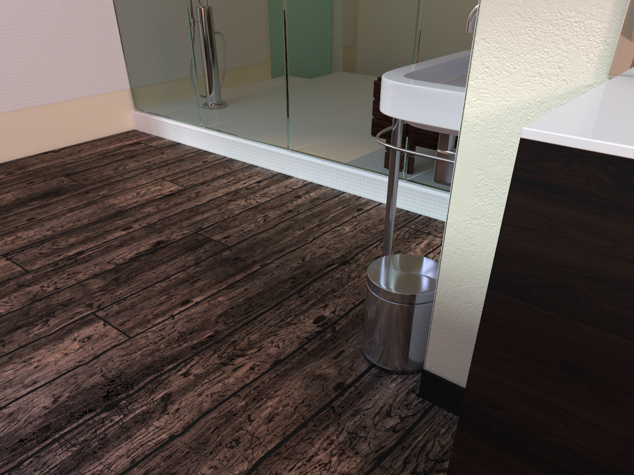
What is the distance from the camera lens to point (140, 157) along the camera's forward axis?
314cm

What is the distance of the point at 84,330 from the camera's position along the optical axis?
1.71 m

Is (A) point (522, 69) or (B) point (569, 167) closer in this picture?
(B) point (569, 167)

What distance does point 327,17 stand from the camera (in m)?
2.36

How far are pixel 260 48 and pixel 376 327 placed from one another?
1.76 metres

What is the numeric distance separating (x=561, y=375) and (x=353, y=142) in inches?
77.9

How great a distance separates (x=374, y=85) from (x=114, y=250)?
4.19 feet

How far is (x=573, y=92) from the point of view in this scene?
89 cm

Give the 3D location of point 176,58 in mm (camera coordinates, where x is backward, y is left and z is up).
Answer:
(-3099, 796, 1136)

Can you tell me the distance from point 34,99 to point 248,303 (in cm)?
212

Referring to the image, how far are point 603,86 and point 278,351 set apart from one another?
3.68 ft

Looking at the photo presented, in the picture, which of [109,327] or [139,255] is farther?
[139,255]

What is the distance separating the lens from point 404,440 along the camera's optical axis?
1336 mm

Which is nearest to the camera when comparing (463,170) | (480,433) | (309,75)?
(480,433)

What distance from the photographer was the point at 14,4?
2855 millimetres

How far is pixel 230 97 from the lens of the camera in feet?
9.68

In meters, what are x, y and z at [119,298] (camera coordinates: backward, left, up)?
(-1.86, 0.67, -0.13)

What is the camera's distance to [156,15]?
3054 millimetres

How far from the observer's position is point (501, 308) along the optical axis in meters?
0.71

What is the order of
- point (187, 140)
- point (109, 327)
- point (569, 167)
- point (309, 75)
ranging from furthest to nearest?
point (187, 140), point (309, 75), point (109, 327), point (569, 167)

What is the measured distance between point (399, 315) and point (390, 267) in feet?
0.46

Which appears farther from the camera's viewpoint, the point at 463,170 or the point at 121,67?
the point at 121,67

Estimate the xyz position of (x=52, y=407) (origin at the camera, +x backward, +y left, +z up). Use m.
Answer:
(-1.43, 0.69, -0.39)
